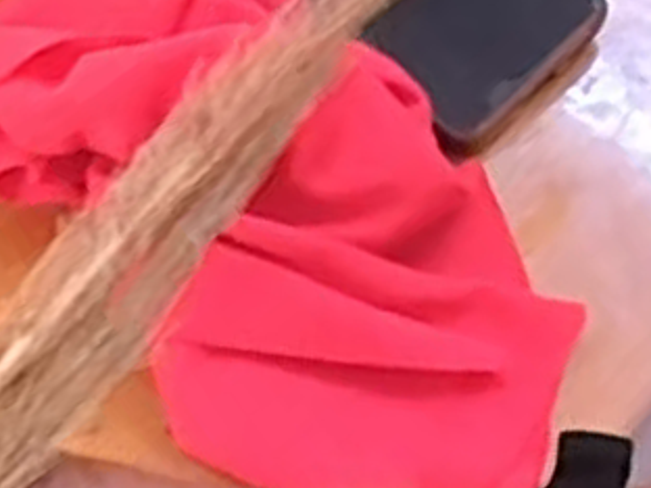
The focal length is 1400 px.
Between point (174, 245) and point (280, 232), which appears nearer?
point (174, 245)

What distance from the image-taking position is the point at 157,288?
30.6 centimetres

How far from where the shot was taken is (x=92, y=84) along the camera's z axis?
419 millimetres

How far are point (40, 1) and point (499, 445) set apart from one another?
19.6 cm

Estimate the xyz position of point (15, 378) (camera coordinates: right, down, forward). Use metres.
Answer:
(-0.062, 0.027, 0.287)

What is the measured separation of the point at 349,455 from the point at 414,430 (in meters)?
0.020

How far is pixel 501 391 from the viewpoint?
420mm

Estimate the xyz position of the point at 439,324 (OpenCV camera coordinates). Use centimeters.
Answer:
(3.4, 2.4, 42.2)

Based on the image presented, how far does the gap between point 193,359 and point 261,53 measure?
0.126m

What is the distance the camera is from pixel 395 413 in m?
0.415

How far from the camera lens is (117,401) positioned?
43.0cm

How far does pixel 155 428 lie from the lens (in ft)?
1.386

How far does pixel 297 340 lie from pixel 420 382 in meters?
0.039

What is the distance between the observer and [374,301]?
16.53 inches

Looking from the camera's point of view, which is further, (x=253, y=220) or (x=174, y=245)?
(x=253, y=220)

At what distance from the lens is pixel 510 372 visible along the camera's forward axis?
1.389 feet

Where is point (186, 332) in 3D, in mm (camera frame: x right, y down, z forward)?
(-40, 26, 411)

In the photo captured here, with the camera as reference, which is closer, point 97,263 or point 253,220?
point 97,263

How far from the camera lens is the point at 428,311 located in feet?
1.386

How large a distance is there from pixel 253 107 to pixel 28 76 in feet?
0.440

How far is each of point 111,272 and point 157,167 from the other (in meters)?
0.025
